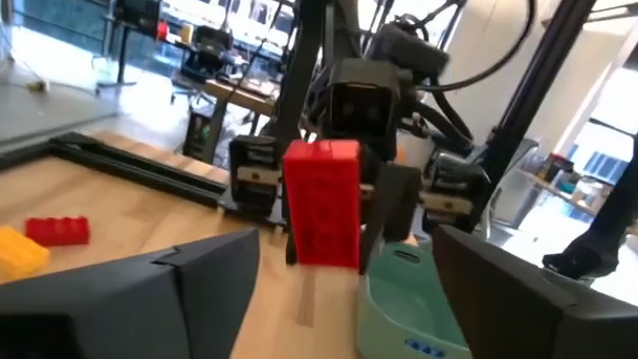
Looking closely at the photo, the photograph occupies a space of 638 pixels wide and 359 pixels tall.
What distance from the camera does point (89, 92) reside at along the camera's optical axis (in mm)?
3386

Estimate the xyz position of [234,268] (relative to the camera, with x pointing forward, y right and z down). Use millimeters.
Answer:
(83, -21, 22)

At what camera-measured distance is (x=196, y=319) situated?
6.4 centimetres

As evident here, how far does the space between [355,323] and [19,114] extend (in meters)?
3.09

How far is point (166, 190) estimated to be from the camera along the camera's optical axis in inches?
23.37

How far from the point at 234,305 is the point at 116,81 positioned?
15.122 ft

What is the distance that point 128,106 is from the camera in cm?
338.9

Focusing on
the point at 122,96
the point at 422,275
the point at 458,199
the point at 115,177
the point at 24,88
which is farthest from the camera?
the point at 122,96

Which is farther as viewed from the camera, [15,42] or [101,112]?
[15,42]

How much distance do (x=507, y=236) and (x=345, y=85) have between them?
406.3cm

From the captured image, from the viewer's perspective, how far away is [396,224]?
0.22 m

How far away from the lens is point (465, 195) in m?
0.24

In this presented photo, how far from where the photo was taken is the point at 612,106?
145.05 inches

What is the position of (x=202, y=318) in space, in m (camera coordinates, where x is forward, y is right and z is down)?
(0.066, -0.023, 0.027)

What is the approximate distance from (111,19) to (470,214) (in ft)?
14.59

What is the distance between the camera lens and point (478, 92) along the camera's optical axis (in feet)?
13.21

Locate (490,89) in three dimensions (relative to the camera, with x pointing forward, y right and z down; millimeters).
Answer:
(3998, 2022, -1055)

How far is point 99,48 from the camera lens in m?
4.07

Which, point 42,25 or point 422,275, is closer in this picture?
point 422,275

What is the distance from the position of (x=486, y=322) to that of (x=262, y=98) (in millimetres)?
1903

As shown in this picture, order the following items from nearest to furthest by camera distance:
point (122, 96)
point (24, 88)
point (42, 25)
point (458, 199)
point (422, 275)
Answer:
point (458, 199) → point (422, 275) → point (24, 88) → point (122, 96) → point (42, 25)

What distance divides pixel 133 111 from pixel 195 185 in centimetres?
319.1

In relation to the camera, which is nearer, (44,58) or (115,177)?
(115,177)
